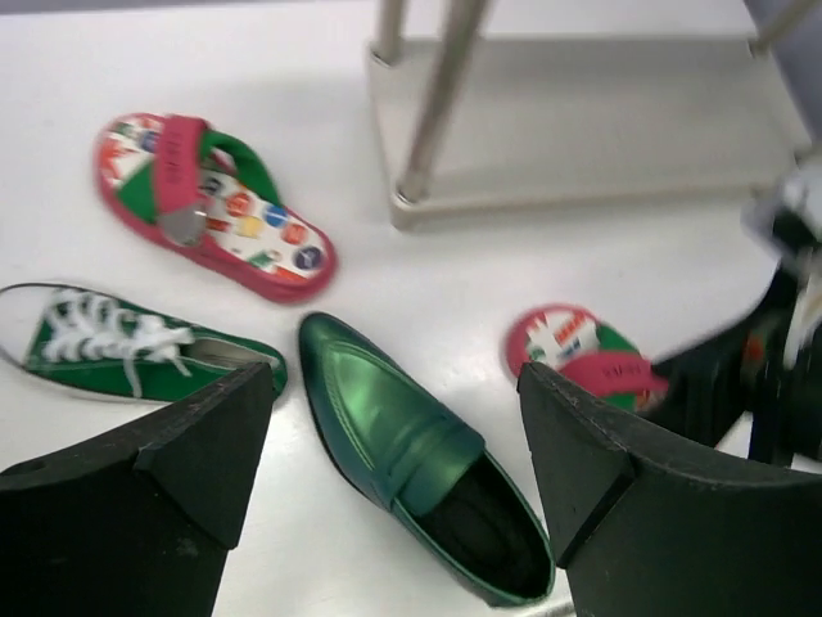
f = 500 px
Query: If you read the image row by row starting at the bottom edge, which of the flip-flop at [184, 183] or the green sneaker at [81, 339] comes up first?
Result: The green sneaker.
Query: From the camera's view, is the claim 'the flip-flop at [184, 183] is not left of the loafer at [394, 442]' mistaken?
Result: Yes.
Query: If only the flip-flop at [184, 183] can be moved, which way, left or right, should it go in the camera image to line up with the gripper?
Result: Right.
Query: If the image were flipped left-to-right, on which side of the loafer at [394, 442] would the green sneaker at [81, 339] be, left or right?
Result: Right.
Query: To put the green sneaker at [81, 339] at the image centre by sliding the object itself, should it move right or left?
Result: Right.
